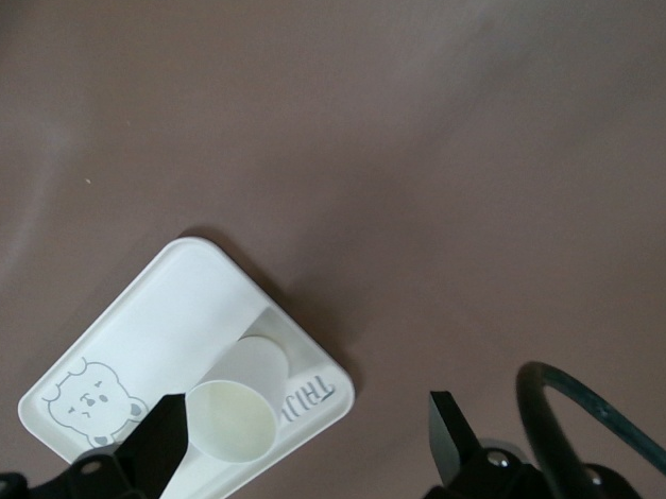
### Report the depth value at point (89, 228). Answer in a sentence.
The distance from the camera to point (89, 228) comes out to 362mm.

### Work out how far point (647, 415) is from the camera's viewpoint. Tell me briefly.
In this image, the depth of point (647, 415) is roughly 356mm.

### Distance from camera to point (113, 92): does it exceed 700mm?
no

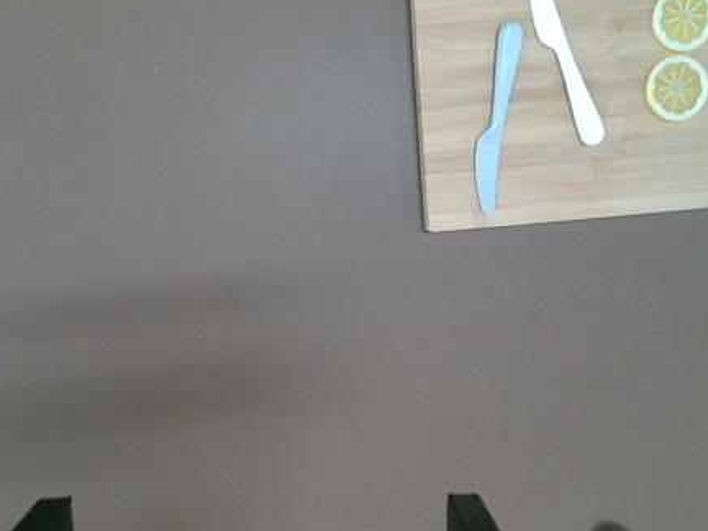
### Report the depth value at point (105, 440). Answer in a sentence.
The distance from the camera to point (105, 440) comes out to 606mm.

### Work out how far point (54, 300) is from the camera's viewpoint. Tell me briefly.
In this image, the depth of point (54, 300) is roughly 584mm.

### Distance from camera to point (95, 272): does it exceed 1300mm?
no

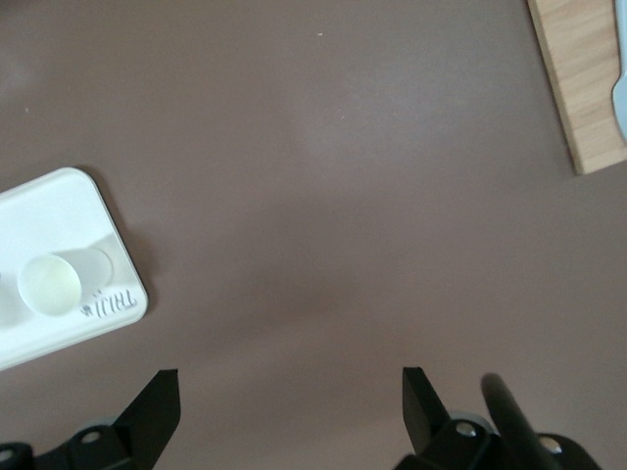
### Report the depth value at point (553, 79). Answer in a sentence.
The distance from the camera to point (553, 79) comes out to 434mm.

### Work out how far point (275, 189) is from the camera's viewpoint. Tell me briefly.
In this image, the depth of point (275, 189) is roughly 482mm.

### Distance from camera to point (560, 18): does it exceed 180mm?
yes

